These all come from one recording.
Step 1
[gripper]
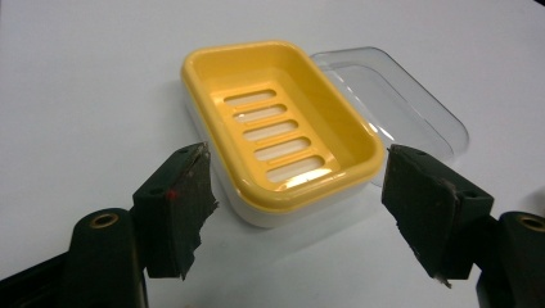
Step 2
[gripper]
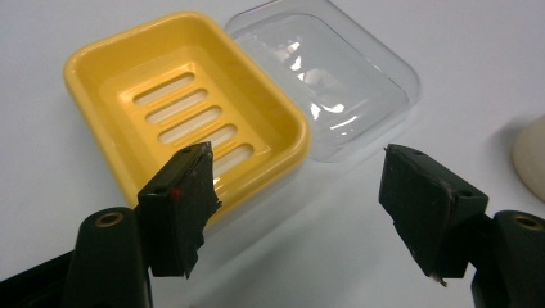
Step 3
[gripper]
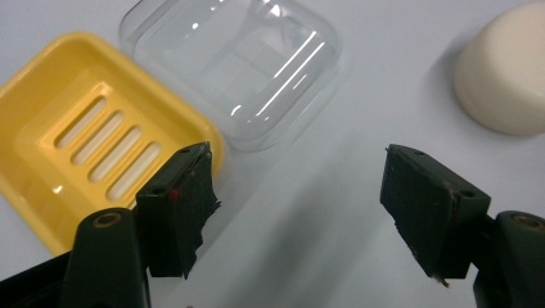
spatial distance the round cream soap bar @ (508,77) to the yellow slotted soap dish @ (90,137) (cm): 22.8
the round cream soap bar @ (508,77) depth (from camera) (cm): 12.9
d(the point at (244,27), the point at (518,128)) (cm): 17.4
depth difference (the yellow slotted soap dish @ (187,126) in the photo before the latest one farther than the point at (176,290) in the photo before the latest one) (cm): 3.5
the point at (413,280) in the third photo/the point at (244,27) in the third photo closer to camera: point at (413,280) in the third photo
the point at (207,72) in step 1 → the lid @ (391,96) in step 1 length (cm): 17.0
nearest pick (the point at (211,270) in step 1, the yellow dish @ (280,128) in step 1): point at (211,270) in step 1
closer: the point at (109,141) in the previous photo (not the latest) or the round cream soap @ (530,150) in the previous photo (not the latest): point at (109,141) in the previous photo (not the latest)
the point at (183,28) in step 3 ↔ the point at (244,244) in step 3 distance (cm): 15.7
